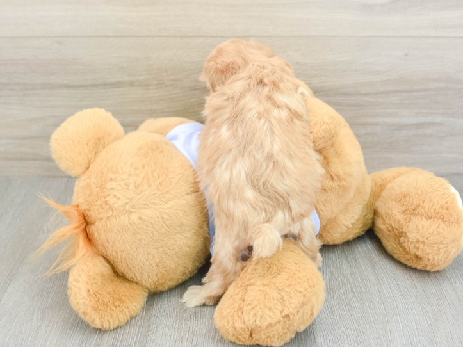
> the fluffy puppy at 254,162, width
Side to side, the width of the fluffy puppy at 254,162 is about 13.6 cm.
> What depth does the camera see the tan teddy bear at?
Relative to the camera, the tan teddy bear sits at a depth of 61.8 cm.
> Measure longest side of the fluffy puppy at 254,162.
Taking its longest dimension, the fluffy puppy at 254,162 measures about 28.5 cm.
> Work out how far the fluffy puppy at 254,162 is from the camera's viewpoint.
In camera coordinates, the fluffy puppy at 254,162 has a depth of 57.2 cm.
